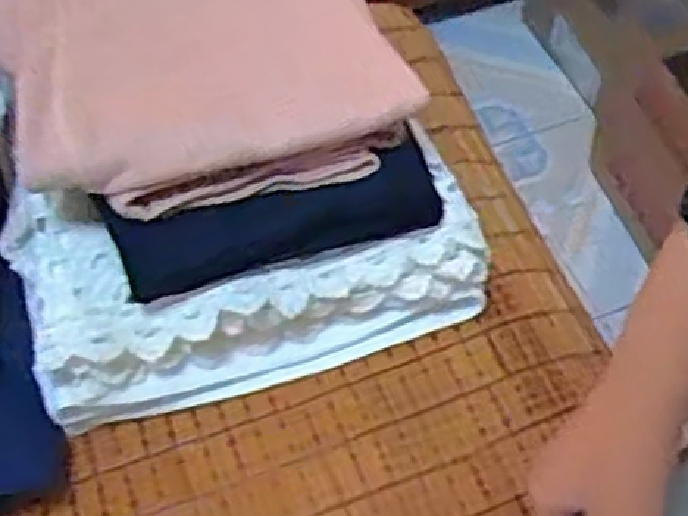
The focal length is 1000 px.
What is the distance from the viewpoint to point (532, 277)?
2.008 feet

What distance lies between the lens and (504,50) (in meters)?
1.530

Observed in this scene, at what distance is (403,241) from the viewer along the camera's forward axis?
542 millimetres

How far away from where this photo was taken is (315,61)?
0.540m

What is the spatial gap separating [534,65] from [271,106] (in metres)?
1.042

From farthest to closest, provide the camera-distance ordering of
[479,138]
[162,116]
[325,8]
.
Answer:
[479,138]
[325,8]
[162,116]

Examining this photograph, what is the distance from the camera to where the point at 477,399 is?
1.821 feet

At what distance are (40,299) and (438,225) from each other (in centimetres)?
20.8

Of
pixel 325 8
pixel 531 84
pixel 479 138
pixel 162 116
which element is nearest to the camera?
pixel 162 116

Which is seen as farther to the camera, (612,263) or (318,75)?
(612,263)

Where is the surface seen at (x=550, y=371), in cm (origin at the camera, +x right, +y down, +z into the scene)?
(11.6, 6.4, 56.2)

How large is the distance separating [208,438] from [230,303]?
0.082 meters

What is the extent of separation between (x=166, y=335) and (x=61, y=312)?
52 mm

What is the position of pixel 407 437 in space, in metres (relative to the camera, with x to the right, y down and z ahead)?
(0.035, 0.097, 0.545)

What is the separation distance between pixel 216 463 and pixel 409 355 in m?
0.122

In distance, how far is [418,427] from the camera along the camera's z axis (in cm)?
54.8

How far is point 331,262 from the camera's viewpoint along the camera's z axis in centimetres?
53.5

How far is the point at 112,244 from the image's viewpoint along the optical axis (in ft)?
1.718

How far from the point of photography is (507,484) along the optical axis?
523 millimetres

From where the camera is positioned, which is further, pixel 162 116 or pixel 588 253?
pixel 588 253

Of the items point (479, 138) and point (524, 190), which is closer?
point (479, 138)

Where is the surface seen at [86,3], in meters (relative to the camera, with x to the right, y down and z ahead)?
(-0.141, -0.140, 0.560)
